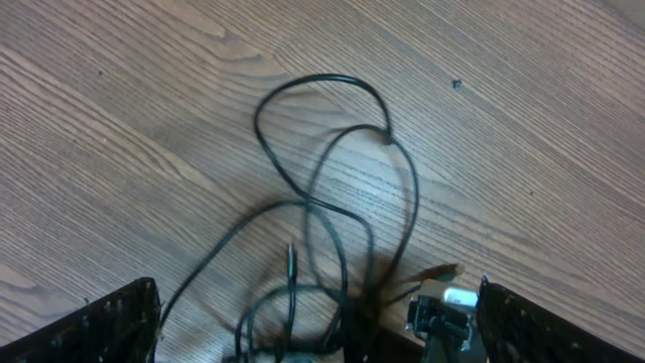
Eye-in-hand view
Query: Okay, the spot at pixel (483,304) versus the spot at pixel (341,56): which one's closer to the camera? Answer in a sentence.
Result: Looking at the spot at pixel (483,304) and the spot at pixel (341,56), the camera sits closer to the spot at pixel (483,304).
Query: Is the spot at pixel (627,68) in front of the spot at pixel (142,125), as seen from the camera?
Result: No.
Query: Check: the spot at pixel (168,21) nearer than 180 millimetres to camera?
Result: No.
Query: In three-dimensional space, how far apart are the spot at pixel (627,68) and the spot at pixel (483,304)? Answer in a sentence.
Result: The distance from the spot at pixel (627,68) to the spot at pixel (483,304) is 404 millimetres.
